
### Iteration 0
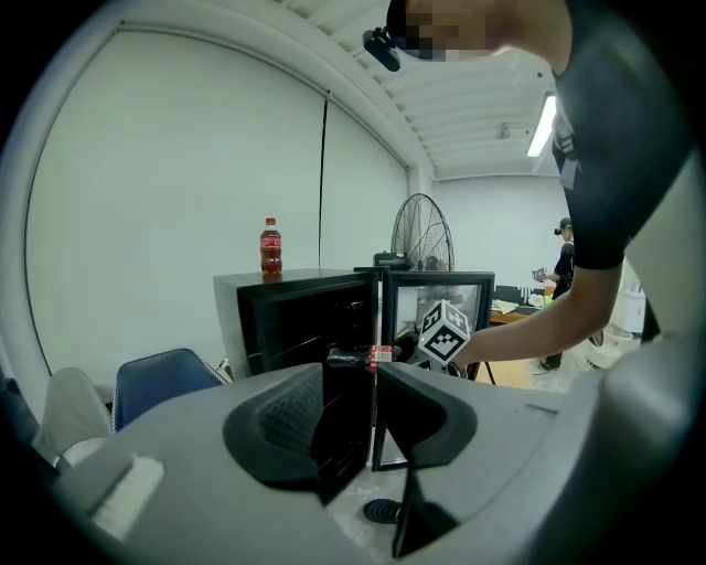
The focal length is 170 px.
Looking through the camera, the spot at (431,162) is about 2.4 meters away.

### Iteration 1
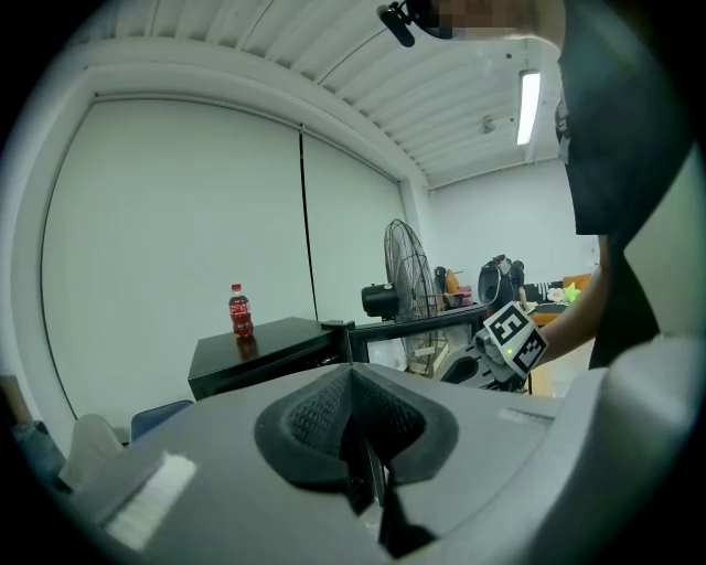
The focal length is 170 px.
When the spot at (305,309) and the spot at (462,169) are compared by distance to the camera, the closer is the spot at (305,309).
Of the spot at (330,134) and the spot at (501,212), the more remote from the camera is the spot at (501,212).
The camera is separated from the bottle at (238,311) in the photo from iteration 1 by 0.4 meters.
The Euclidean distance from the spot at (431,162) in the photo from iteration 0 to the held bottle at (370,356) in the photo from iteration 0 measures 3.4 meters.
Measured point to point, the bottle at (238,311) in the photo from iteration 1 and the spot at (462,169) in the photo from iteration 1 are 3.6 meters apart.
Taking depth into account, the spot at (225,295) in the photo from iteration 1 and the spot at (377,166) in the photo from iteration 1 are 2.1 meters apart.
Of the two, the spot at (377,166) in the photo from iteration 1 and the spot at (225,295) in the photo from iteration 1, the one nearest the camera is the spot at (225,295) in the photo from iteration 1.
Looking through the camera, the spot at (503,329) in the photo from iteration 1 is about 0.2 meters away.
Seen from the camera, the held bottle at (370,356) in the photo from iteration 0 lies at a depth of 0.3 meters.
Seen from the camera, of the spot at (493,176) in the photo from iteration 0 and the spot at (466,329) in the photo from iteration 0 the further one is the spot at (493,176) in the photo from iteration 0.
